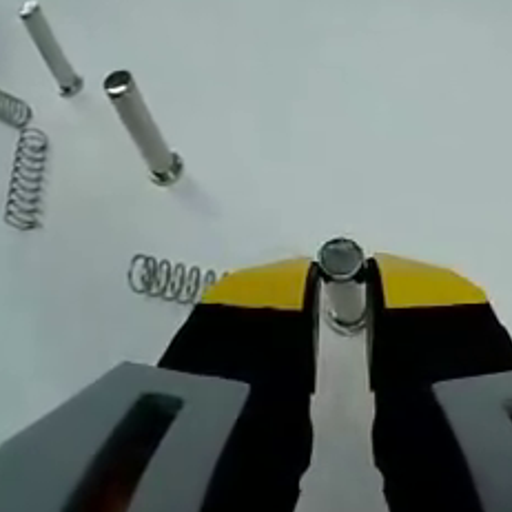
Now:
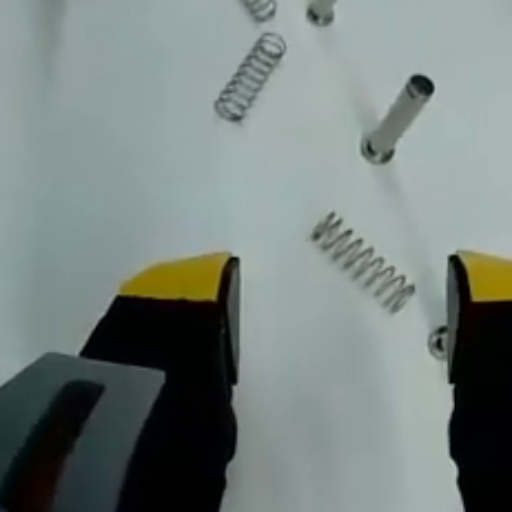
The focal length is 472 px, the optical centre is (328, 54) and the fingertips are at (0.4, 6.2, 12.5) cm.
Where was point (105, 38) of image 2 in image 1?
out of view
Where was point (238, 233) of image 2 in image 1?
[79, 319]
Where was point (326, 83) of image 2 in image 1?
[95, 141]
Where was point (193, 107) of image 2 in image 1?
out of view
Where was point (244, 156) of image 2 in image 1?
[53, 249]
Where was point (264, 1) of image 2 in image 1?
[18, 107]
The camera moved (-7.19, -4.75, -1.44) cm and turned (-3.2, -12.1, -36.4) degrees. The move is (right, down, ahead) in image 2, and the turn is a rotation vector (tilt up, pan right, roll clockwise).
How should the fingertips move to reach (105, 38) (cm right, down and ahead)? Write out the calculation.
Match in image 1: out of view, so can't triangulate
Estimated depth ≈ 23.4 cm
Right of the camera ≈ -12.0 cm
Down from the camera ≈ -0.8 cm
Offset = (right, down, depth) - fingertips = (-12.0, -0.8, 23.4) - (0.4, 6.2, 12.5) = (-12.4, -7.0, 10.9) cm
Would the fingertips close on that exact spot? no
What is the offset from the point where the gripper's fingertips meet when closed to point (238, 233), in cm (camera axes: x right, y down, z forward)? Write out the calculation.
Match in image 1: (79, 319)
Lens distortion: too large to triangulate
Estimated depth ≈ 18.7 cm
Right of the camera ≈ -3.8 cm
Down from the camera ≈ 7.6 cm
Offset = (right, down, depth) - fingertips = (-3.8, 7.6, 18.7) - (0.4, 6.2, 12.5) = (-4.2, 1.4, 6.2) cm
Would the fingertips close on that exact spot? no
